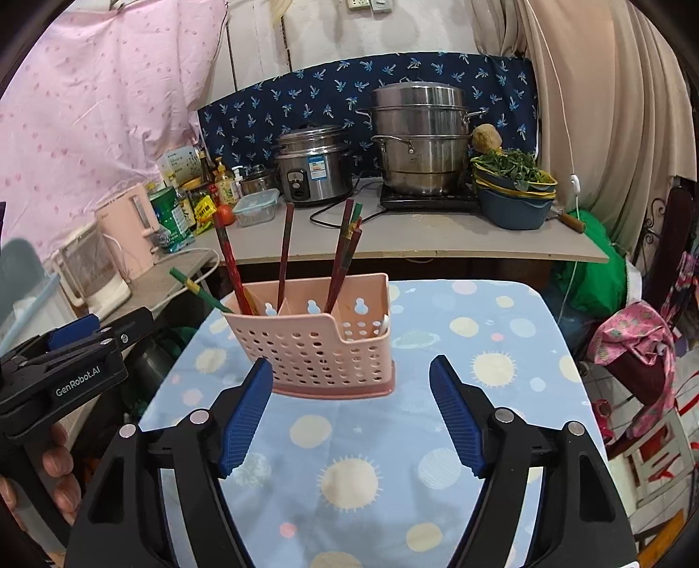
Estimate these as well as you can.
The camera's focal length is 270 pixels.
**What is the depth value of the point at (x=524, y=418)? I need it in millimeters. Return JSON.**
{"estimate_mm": 257}

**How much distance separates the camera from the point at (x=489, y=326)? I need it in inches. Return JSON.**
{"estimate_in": 15.5}

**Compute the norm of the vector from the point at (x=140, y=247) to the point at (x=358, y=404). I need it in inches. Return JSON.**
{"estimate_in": 28.3}

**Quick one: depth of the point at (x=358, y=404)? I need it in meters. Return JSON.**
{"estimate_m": 0.323}

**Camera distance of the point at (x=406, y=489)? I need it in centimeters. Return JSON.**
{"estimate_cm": 22.5}

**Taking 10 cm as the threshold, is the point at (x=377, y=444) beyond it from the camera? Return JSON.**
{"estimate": true}

